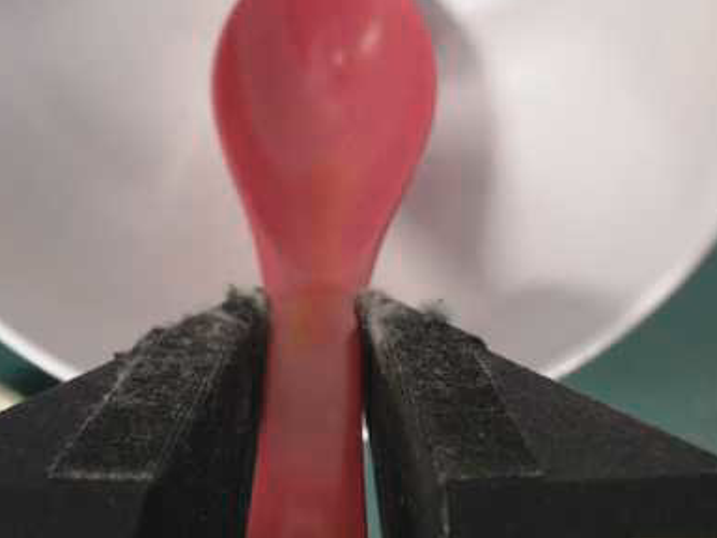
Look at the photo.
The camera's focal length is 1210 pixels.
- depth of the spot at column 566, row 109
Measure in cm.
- 21 centimeters
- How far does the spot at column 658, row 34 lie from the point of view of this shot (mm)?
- 199 millimeters
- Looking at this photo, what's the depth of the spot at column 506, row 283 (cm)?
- 20 centimeters
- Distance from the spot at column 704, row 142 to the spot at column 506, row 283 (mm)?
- 40 millimeters
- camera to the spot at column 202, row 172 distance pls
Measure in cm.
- 23 centimeters
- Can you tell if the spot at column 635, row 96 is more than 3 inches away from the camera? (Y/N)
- Y
